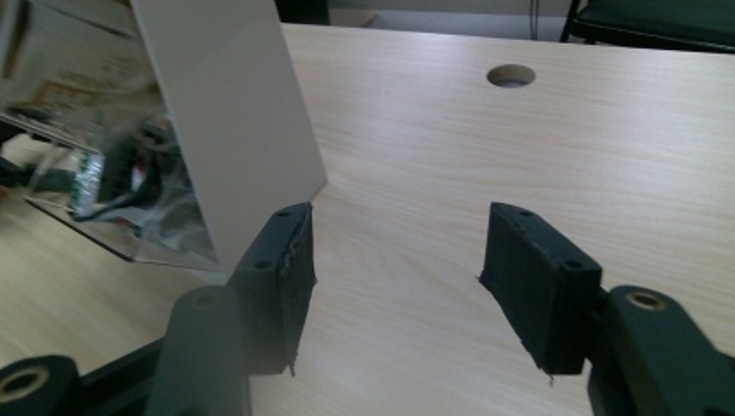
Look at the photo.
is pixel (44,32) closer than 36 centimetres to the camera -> yes
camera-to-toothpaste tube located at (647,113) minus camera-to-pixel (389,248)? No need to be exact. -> toothpaste tube not found
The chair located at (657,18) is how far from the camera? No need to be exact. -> about 91 centimetres
